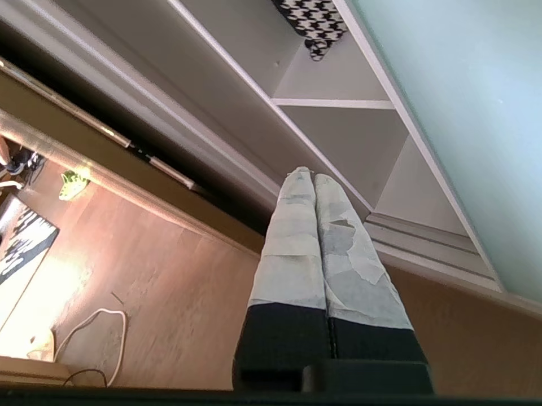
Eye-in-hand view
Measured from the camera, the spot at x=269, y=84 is 24in away.
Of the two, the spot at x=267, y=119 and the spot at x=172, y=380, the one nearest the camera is the spot at x=267, y=119.
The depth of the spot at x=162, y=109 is 20in.
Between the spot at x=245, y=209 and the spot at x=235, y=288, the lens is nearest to the spot at x=245, y=209.
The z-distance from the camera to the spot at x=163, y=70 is 20in.
